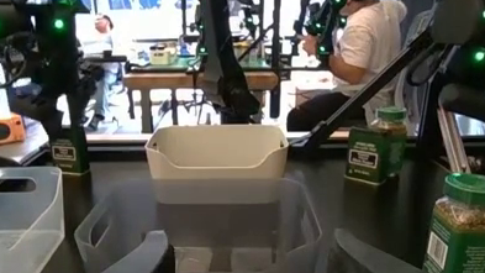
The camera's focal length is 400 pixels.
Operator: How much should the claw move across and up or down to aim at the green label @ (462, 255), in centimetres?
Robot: 21.7 right and 12.9 down
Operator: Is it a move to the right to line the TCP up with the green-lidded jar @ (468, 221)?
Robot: yep
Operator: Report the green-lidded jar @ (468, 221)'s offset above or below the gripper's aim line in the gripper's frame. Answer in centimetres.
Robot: 9.6 down
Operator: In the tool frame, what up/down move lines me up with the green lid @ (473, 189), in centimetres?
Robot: 6.8 down
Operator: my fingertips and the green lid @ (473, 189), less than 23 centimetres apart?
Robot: nope
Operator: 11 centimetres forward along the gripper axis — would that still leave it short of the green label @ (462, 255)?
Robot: yep
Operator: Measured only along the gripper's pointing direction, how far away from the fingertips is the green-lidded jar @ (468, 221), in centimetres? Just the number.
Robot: 22.3
